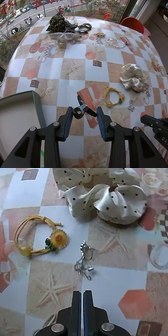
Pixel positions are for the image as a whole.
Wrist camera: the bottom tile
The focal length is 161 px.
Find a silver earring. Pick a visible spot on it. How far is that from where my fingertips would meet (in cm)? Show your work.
Where the fingertips would meet: at (81, 300), depth ≈ 12.9 cm
Silver earring: at (84, 260), depth ≈ 16.5 cm
Forward = object depth - fingertip depth = 16.5 - 12.9 = 3.6 cm
Right of the fingertips ≈ 0.3 cm
Down from the fingertips ≈ -3.2 cm
Straight-line distance = sqrt(forward^2 + right^2 + down^2) = sqrt(3.6^2 + 0.3^2 + (-3.2)^2) = 4.8 cm
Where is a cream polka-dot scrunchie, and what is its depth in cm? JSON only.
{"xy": [99, 187], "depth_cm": 14.9}
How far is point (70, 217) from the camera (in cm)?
17.7
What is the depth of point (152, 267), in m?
0.15
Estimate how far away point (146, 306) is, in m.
0.14
